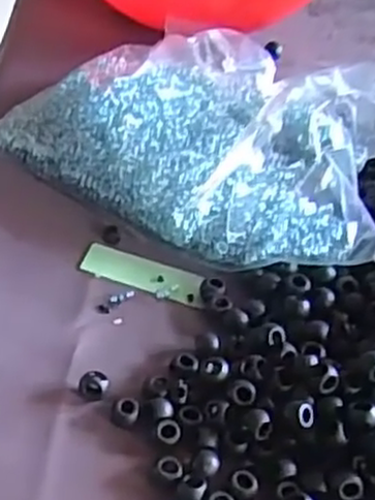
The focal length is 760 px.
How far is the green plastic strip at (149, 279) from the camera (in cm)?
46.6
